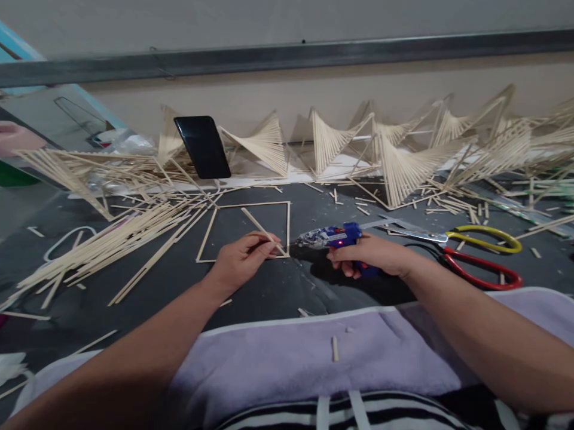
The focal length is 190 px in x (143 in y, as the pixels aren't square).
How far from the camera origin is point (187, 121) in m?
0.388

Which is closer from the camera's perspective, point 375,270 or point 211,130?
point 375,270

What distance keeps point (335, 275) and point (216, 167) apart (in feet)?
1.253

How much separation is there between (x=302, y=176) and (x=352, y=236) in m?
0.287

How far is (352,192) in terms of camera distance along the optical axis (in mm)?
431

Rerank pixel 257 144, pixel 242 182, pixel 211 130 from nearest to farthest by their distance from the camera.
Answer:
pixel 211 130
pixel 257 144
pixel 242 182

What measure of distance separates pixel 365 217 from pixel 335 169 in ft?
0.671

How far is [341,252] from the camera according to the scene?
0.256m

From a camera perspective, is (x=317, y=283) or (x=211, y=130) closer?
(x=317, y=283)

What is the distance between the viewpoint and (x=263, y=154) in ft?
1.471

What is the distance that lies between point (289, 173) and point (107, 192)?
448 mm

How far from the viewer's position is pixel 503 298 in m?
0.251

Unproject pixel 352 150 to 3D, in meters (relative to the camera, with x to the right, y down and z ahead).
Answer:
(0.193, -0.251, 0.542)

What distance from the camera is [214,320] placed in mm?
271

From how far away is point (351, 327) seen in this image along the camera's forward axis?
0.242m

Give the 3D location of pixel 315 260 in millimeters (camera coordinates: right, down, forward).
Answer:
(51, 104, 323)

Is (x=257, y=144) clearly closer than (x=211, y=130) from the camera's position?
No

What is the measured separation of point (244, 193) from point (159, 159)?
23.0 cm

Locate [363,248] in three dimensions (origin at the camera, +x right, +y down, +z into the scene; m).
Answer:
(0.100, 0.057, 0.239)

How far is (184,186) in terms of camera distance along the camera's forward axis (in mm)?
487

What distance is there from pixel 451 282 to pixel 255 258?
24.4 cm

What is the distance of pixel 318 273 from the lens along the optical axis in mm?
308

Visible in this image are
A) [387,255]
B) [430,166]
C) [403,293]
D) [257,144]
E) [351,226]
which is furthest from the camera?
[257,144]
